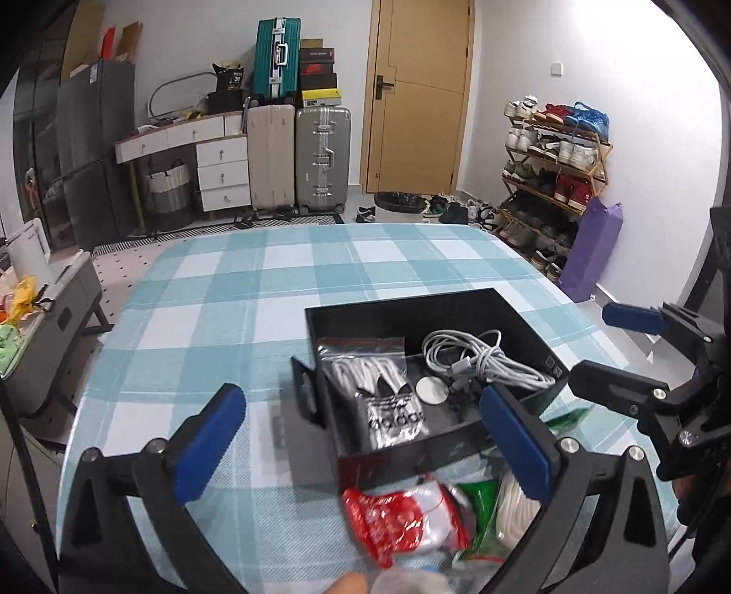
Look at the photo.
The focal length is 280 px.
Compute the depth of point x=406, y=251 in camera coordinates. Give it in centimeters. Roughly 46.4 centimeters.
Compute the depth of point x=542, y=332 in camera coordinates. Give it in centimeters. Roughly 31.6 centimeters.
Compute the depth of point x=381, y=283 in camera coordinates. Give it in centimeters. Roughly 37.7 centimeters.
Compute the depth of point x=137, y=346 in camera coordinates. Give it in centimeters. Roughly 24.2 centimeters.
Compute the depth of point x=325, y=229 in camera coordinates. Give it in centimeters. Roughly 52.0 centimeters.
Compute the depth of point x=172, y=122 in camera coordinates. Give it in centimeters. Roughly 120.3 centimeters.
